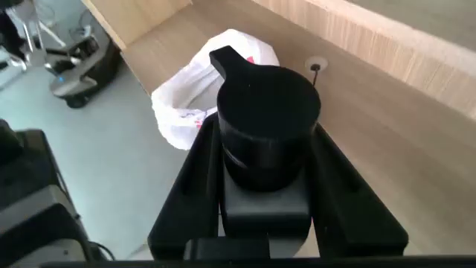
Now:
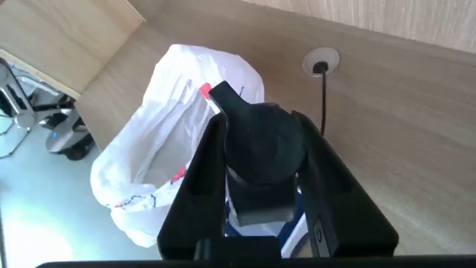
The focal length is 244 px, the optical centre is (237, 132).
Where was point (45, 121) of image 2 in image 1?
[51, 65]
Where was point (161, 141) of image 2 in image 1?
[199, 91]
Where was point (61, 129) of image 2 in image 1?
[67, 76]
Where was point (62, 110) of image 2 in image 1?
[71, 59]
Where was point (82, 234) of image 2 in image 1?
[70, 173]
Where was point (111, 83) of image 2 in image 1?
[156, 43]
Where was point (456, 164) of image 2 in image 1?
[372, 129]
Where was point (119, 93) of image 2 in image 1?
[164, 53]
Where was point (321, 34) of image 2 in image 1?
[320, 47]
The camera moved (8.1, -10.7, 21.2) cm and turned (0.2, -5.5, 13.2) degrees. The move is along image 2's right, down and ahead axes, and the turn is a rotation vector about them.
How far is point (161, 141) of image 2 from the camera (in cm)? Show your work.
Same point in image 1: (199, 91)
Lens distortion: small
With the camera's turn undone = (199, 91) rotated by (-0.2, 5.5, -13.2) degrees = (214, 99)
Shift in x = 214 − 161 = 53 px
Pixels from centre = 214 − 237 = -23 px
Depth = (focal length × move right − pixels from centre × move ahead) ÷ shift = (244 × 8.1 − (-23) × 21.2) ÷ 53 = (1976.4 − (-487.6)) ÷ 53 = 2464 ÷ 53 = 46.5 cm
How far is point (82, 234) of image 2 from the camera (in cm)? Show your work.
Same point in image 1: (70, 173)
Lens distortion: small
With the camera's turn undone = (70, 173) rotated by (-0.2, 5.5, -13.2) degrees = (115, 204)
Shift in x = 115 − 82 = 33 px
Pixels from centre = 115 − 237 = -122 px
Depth = (focal length × move right − pixels from centre × move ahead) ÷ shift = (244 × 8.1 − (-122) × 21.2) ÷ 33 = (1976.4 − (-2586.4)) ÷ 33 = 4562.8 ÷ 33 = 138.3 cm
